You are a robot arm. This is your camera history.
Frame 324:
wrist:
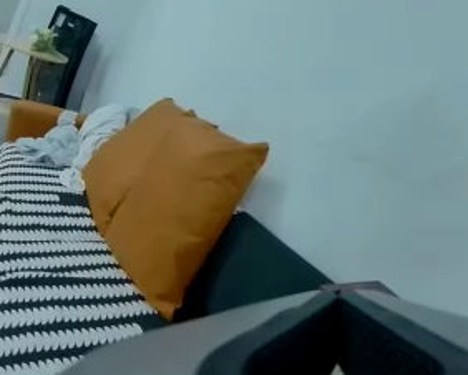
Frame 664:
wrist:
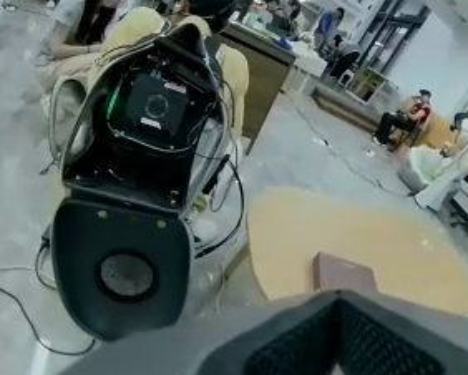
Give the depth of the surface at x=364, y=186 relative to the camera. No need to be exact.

78 inches

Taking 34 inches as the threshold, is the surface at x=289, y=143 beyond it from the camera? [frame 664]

Yes

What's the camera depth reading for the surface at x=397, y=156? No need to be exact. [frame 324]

18 inches

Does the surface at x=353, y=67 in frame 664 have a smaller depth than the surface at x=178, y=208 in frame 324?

No

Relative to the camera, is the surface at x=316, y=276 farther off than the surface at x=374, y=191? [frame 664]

No

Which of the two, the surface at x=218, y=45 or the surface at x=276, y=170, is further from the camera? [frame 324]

The surface at x=218, y=45

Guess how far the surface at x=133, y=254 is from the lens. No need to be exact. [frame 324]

27 inches

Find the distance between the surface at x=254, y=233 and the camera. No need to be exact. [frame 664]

23 inches

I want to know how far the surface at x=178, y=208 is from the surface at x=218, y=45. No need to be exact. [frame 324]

28 inches

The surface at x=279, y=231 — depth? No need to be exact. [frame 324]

27 inches

